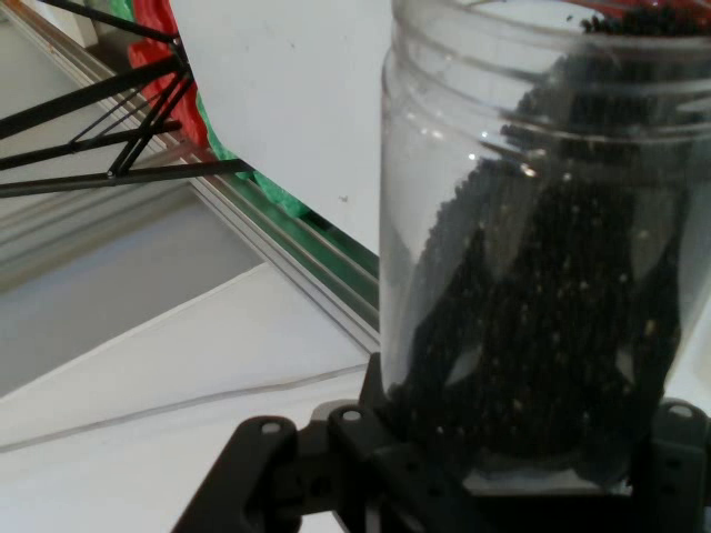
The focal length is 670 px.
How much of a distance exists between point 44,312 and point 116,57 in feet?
2.007

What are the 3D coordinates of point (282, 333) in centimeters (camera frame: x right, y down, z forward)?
(-8.7, 8.0, 79.6)

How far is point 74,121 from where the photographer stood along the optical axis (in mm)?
1234

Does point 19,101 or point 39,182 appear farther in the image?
point 19,101

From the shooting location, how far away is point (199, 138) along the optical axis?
1061mm

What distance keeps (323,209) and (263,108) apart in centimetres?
10.9

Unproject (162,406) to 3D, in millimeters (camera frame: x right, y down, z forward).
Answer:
(-212, 155, 741)

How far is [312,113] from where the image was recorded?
529 millimetres

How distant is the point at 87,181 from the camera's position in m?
0.756

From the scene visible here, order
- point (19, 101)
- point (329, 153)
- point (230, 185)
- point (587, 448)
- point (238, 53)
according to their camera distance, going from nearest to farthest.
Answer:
point (587, 448), point (329, 153), point (238, 53), point (230, 185), point (19, 101)

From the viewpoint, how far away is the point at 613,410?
0.400 ft

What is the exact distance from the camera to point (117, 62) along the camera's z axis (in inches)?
51.33

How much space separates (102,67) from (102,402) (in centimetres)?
79.2

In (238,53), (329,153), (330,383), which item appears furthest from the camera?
(330,383)

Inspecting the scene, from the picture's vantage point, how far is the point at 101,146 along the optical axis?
988 millimetres

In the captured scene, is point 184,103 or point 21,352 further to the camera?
point 184,103

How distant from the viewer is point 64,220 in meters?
1.078

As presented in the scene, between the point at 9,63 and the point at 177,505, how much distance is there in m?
1.327

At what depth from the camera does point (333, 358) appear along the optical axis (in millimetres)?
748

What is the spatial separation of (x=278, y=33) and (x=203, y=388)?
40.8 centimetres

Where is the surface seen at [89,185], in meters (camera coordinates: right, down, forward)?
(-0.300, -0.090, 0.761)

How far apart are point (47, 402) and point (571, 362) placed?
2.543 feet
